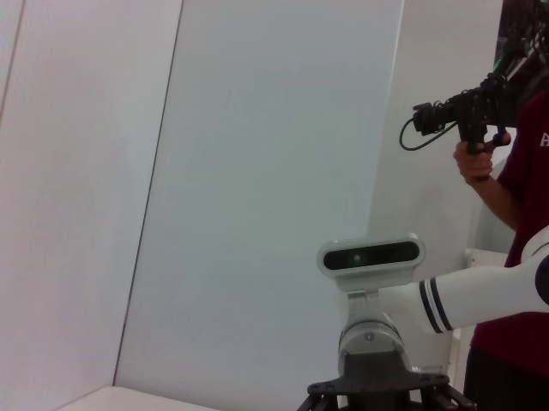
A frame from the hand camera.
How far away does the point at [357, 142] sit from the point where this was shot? Seen from the camera, the point at [357, 142] lies at a depth of 89.1 cm.
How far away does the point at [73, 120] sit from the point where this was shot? Seen from the camera, the point at [73, 120] lies at a depth of 68.9 cm.
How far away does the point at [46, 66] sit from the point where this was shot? Seen from the camera, the point at [46, 66] lies at a depth of 62.1 cm.
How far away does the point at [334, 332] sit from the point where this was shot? Seen from the camera, the point at [334, 332] lies at a depth of 88.1 cm.
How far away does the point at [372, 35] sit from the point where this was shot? Seen from the camera, the point at [372, 35] lies at a depth of 90.2 cm.
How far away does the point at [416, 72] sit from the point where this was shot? Seen from the camera, the point at [416, 72] lies at a depth of 182.4 cm.
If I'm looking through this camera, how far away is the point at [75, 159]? The image puts the point at [75, 159] at a depth of 70.8 cm.
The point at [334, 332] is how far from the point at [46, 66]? The segment joining the point at [46, 66] and the point at [334, 332] has a length of 59.0 cm.
